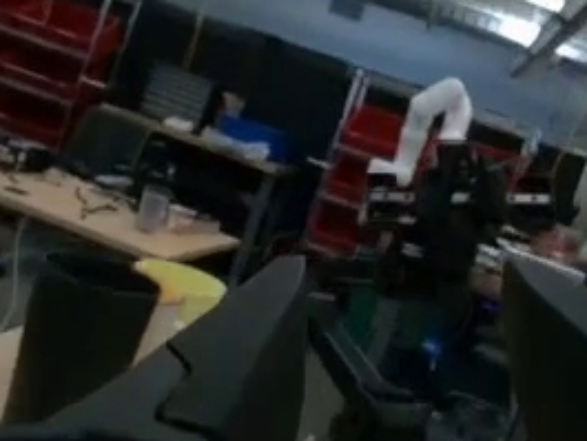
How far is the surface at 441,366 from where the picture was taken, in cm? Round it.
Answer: It's about 290 centimetres away.
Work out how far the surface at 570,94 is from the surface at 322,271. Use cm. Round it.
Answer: It comes to 418 centimetres.
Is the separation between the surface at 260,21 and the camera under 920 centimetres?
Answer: Yes.
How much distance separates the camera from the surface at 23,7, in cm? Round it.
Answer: Close to 472 centimetres.
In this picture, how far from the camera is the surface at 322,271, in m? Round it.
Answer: About 0.96 metres.
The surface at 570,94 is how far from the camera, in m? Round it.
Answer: The surface at 570,94 sits about 4.62 metres away.
